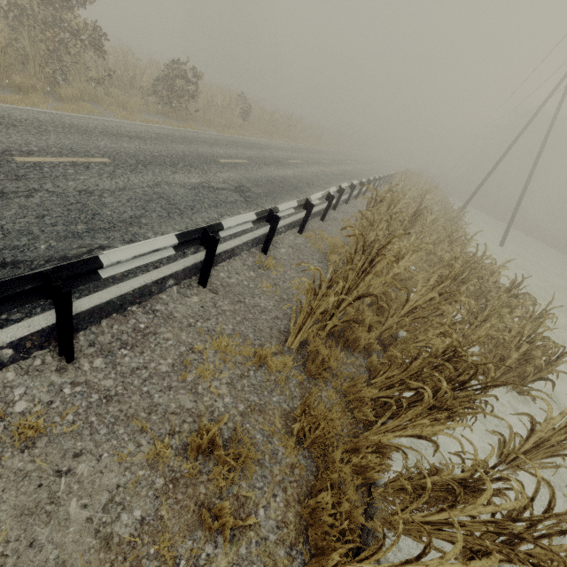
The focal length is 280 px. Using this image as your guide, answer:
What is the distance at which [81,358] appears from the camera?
2881 millimetres

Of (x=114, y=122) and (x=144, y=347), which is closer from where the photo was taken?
(x=144, y=347)

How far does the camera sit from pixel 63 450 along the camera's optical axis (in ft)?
7.43

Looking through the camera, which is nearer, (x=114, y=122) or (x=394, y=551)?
(x=394, y=551)

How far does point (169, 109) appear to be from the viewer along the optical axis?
14.2m

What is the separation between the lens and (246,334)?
404 cm

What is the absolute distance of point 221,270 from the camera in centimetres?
500

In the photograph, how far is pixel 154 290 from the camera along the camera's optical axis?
395 centimetres

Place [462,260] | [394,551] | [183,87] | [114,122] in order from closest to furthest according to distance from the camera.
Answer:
[394,551] → [462,260] → [114,122] → [183,87]

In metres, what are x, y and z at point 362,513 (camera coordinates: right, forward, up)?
(0.81, 2.89, -2.34)

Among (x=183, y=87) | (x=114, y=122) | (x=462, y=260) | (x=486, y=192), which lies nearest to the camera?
(x=462, y=260)

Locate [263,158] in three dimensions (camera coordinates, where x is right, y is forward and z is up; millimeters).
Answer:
(-915, 13016, 5755)

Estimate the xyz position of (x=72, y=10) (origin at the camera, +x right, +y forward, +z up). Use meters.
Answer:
(-7.85, 10.54, 10.16)

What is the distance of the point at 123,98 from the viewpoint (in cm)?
1226

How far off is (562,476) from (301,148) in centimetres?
2177

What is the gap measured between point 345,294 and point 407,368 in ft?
4.12

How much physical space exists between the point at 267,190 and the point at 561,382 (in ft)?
32.9

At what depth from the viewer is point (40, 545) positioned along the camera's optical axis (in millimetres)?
1840

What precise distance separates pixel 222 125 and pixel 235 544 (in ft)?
67.0

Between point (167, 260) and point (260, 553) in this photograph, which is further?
point (167, 260)

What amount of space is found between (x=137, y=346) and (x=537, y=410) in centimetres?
800

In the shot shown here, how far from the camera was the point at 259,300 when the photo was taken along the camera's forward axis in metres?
4.77
